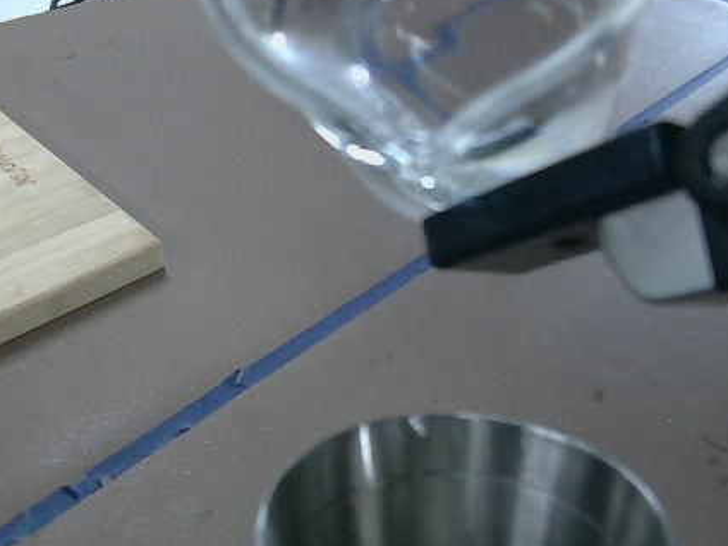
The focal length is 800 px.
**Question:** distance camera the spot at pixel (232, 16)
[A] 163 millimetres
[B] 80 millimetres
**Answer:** A

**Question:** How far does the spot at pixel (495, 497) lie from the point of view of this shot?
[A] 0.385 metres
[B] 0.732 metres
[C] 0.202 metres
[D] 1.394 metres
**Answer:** C

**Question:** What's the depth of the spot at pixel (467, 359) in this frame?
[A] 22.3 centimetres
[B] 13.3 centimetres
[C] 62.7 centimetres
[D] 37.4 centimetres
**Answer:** D

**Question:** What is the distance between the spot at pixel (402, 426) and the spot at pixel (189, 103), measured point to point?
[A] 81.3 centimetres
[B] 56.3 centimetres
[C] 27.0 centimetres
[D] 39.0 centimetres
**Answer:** D

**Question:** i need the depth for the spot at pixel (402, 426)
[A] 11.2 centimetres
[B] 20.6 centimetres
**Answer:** B

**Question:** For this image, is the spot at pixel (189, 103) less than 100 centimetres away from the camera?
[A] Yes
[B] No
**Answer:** A

